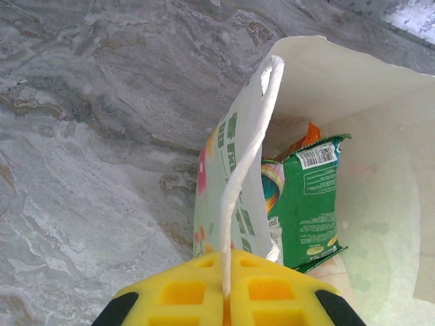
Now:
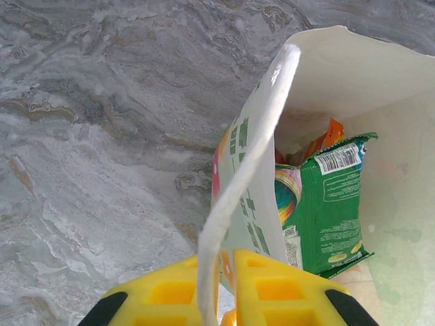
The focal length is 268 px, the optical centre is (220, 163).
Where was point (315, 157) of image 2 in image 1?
[297, 153]
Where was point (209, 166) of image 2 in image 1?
[193, 167]
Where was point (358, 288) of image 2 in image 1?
[333, 280]
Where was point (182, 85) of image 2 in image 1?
[170, 89]
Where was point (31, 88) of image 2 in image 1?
[18, 84]
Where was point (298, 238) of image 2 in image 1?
[280, 228]
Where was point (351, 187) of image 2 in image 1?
[328, 181]
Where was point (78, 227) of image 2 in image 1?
[60, 224]
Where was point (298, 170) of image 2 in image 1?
[281, 165]
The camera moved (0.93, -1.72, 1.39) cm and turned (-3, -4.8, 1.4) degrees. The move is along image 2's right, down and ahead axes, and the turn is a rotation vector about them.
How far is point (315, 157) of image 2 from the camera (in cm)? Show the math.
Same point in image 1: (297, 153)
Lens distortion: small
Corrected for the turn = (297, 153) rotated by (3, 4.8, -1.4) degrees = (322, 136)
Shift in y = 136 − 157 = -21 px
Pixels from centre = 136 − 163 = -27 px
Depth = (focal length × move down − pixels from centre × move ahead) / shift = (268 × (-1.72) − (-27) × 1.39) / (-21) = (-460.96 − (-37.53)) / (-21) = -423.43 / (-21) = 20.2 cm
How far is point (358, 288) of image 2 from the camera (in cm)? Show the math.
Same point in image 1: (333, 280)
Lens distortion: small
Corrected for the turn = (333, 280) rotated by (3, 4.8, -1.4) degrees = (360, 265)
Shift in y = 265 − 288 = -23 px
Pixels from centre = 265 − 163 = 102 px
Depth = (focal length × move down − pixels from centre × move ahead) / shift = (268 × (-1.72) − 102 × 1.39) / (-23) = (-460.96 − 141.78) / (-23) = -602.74 / (-23) = 26.2 cm
